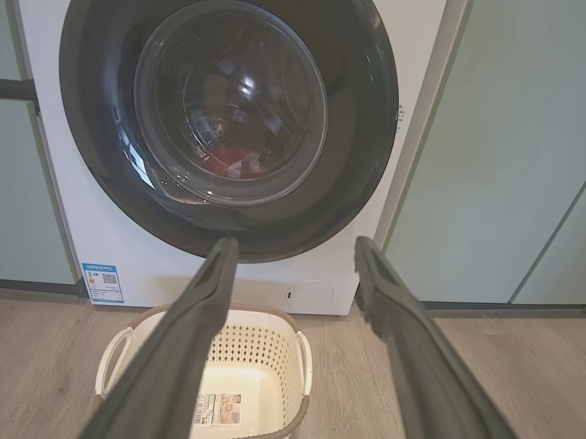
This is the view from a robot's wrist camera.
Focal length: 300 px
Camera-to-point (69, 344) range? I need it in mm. About 644 millimetres
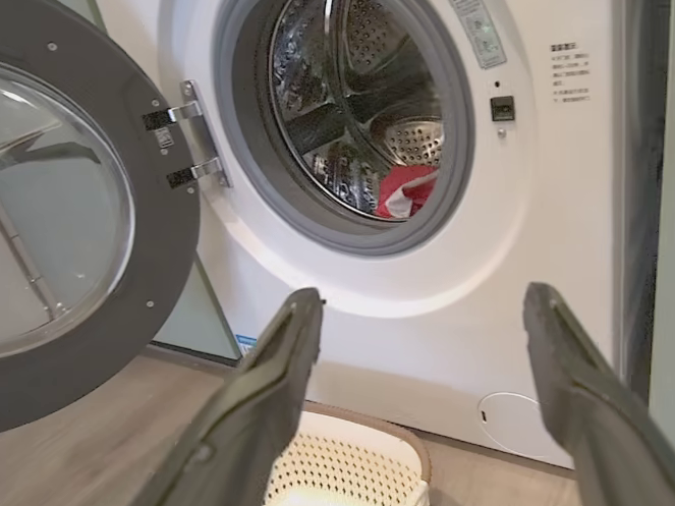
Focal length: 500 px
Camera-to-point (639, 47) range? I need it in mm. About 337 millimetres
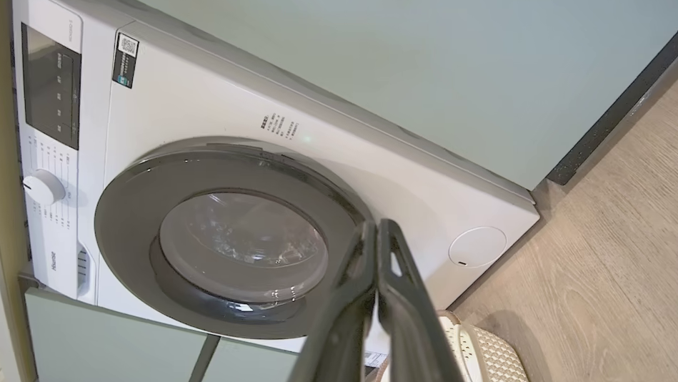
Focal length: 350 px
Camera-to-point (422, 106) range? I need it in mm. About 480 millimetres
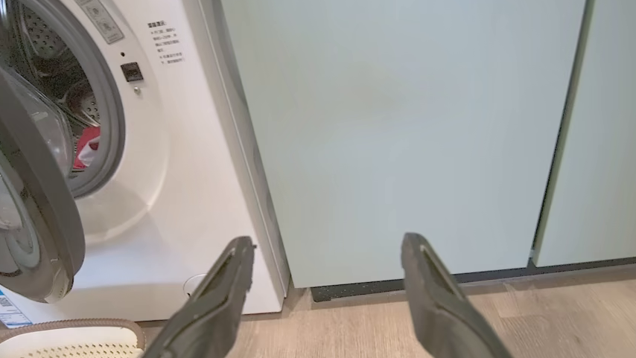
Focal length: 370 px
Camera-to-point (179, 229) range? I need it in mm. About 573 millimetres
